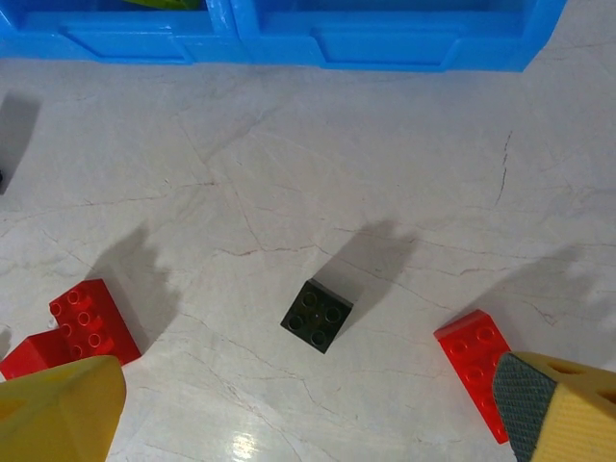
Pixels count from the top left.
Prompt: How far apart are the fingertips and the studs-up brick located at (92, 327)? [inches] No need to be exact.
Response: 8

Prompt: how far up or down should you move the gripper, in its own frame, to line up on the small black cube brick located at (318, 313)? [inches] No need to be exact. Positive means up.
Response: -3

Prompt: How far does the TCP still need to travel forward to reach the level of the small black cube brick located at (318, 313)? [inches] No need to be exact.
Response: 4

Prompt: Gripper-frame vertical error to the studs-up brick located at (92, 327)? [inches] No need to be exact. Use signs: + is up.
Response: -4

